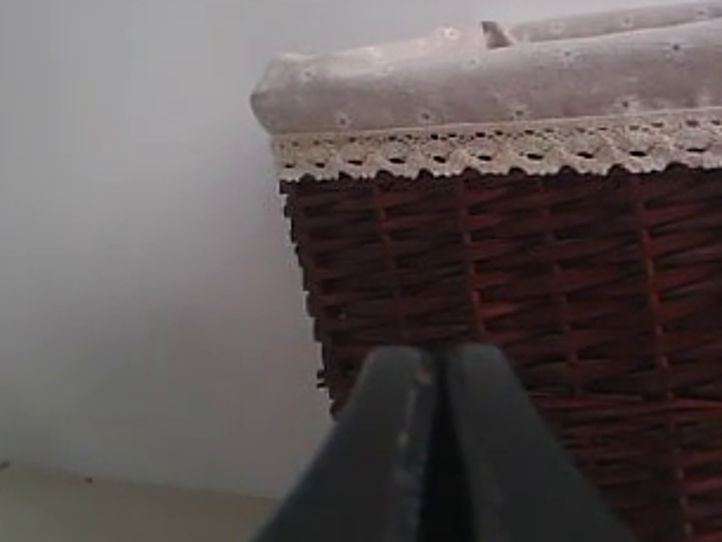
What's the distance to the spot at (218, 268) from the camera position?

951 millimeters

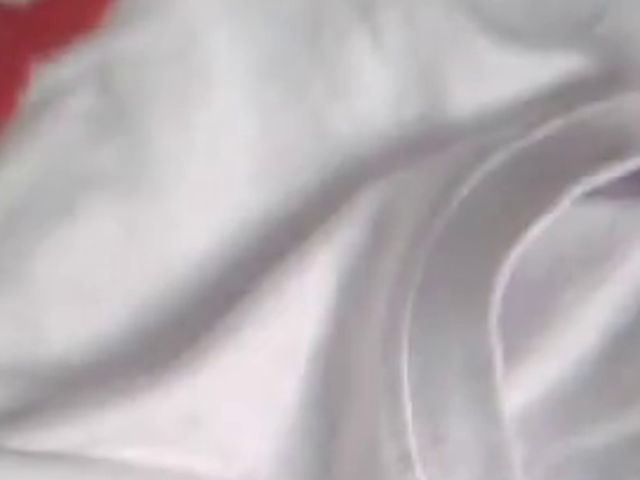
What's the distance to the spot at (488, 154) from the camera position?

243 millimeters

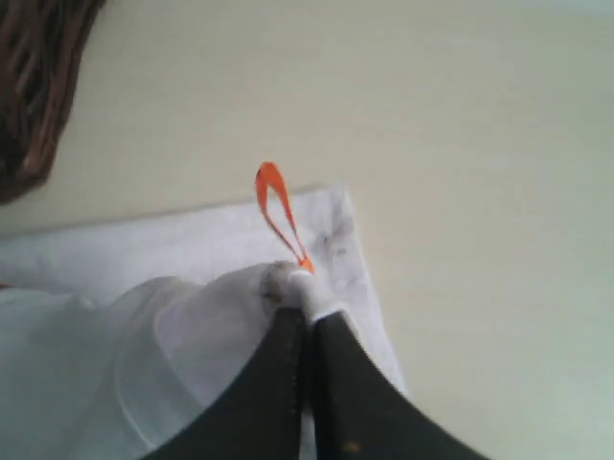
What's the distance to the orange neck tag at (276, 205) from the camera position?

294 millimeters

